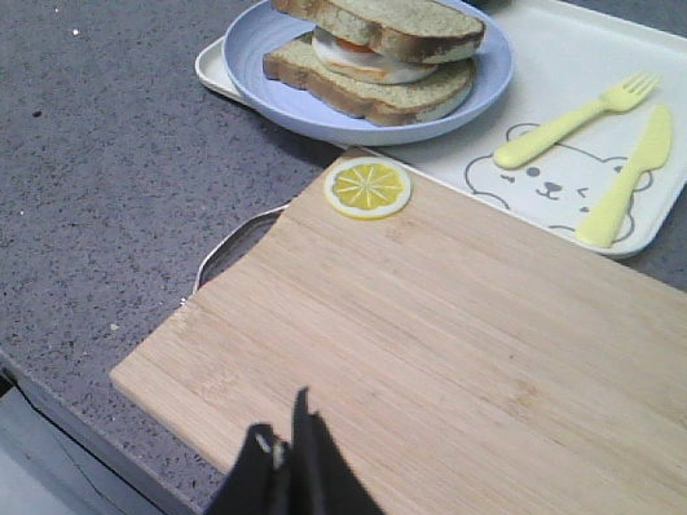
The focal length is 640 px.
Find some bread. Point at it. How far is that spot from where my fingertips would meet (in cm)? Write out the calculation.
Where the fingertips would meet: pixel (293, 470), depth ≈ 11.7 cm
Bread: pixel (431, 97), depth ≈ 46.0 cm
Ahead = object depth − fingertip depth = 46.0 − 11.7 = 34.3 cm
Right of the fingertips ≈ 10.8 cm
Down from the fingertips ≈ -17.4 cm
Total distance = √(ahead² + right² + down²) = √(34.3² + 10.8² + (-17.4)²) = 39.9 cm
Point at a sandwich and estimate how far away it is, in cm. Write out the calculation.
Position in the image: (386, 61)
Edge pixels: (263, 62), (474, 62)
Span in pixels = 474 − 263 = 211 px
Real span ≈ 16.1 cm
Depth = focal length × real span ÷ span in pixels = 640 × 16.1 ÷ 211 = 48.8 cm
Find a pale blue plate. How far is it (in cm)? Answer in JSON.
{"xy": [261, 29], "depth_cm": 54.2}
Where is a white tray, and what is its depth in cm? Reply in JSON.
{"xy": [572, 51], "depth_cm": 53.7}
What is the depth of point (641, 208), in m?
0.42
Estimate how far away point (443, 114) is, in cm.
46.6
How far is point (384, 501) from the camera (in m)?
0.30
